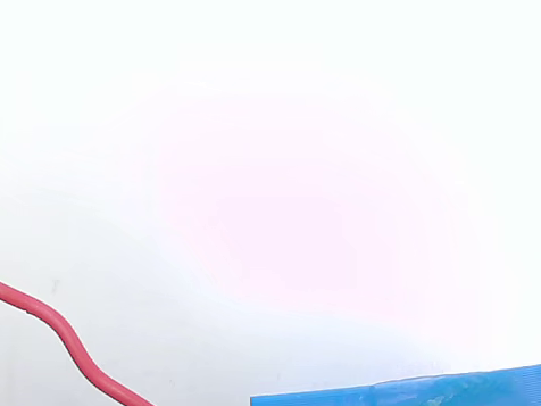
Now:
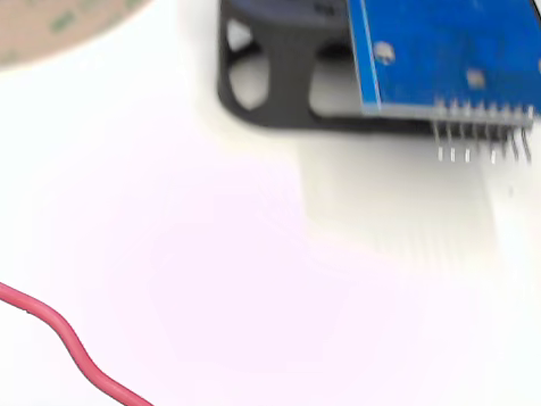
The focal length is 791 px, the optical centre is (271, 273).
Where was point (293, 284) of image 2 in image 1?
out of view
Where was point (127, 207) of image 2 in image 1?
out of view
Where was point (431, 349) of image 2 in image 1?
out of view
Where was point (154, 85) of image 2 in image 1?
out of view
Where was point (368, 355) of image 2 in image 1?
out of view
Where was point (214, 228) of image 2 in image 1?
out of view
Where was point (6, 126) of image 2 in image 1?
out of view
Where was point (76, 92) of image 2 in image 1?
out of view
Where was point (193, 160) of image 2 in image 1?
out of view
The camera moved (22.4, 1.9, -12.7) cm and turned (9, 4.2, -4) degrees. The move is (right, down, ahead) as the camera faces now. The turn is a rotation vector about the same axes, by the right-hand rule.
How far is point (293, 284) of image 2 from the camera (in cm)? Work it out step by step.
Same point in image 1: out of view, so can't triangulate
Estimated depth ≈ 32.5 cm
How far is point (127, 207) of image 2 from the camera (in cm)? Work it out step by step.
Same point in image 1: out of view, so can't triangulate
Estimated depth ≈ 34.0 cm
